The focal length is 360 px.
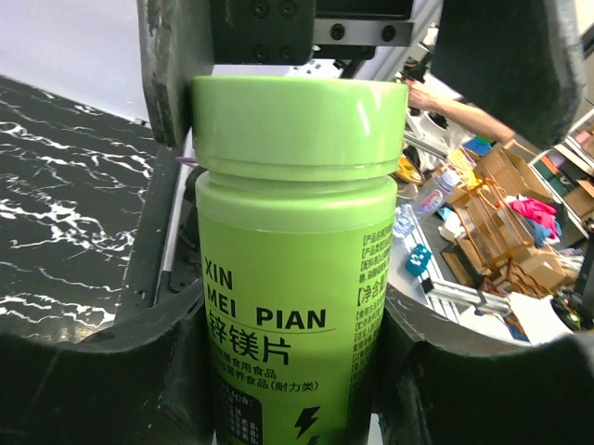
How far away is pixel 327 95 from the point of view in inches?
2.48

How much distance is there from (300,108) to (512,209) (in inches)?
103.24

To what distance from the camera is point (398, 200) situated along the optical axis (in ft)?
2.643

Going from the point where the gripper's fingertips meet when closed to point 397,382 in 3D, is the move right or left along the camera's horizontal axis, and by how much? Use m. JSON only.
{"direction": "right", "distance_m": 0.027}

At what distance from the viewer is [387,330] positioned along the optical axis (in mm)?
97

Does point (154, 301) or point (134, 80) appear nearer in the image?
point (154, 301)

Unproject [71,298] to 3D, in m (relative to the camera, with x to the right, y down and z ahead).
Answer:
(-0.251, 0.081, 0.395)

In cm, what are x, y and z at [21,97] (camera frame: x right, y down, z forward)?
(-42.3, -19.6, 54.8)

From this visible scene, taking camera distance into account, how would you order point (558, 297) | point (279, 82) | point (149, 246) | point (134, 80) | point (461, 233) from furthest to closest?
point (461, 233) > point (558, 297) > point (134, 80) > point (149, 246) > point (279, 82)

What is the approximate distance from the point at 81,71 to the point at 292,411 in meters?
0.739

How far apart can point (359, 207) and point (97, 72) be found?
72.8cm

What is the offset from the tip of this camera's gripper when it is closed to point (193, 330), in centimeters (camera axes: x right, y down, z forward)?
(-2.5, 0.8, -5.5)

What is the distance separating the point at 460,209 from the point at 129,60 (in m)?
2.589

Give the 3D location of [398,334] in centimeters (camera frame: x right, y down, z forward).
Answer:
(2.5, 2.7, 8.9)

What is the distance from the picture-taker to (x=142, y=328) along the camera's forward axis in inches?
3.19

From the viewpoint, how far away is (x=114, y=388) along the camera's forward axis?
5.6 centimetres

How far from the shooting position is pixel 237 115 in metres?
0.066

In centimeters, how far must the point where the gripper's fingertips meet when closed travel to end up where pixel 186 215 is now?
43.0

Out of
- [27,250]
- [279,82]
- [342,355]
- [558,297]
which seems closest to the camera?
[279,82]

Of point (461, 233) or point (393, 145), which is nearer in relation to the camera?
point (393, 145)

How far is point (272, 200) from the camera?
0.070 metres

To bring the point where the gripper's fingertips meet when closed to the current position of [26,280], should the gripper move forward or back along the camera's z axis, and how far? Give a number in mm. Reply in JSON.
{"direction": "forward", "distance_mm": 236}

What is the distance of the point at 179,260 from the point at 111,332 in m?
0.427

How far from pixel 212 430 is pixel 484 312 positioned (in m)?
0.814

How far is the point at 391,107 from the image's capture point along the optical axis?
2.81 inches

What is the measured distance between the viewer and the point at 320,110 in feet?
0.209

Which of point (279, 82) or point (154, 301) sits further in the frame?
point (154, 301)
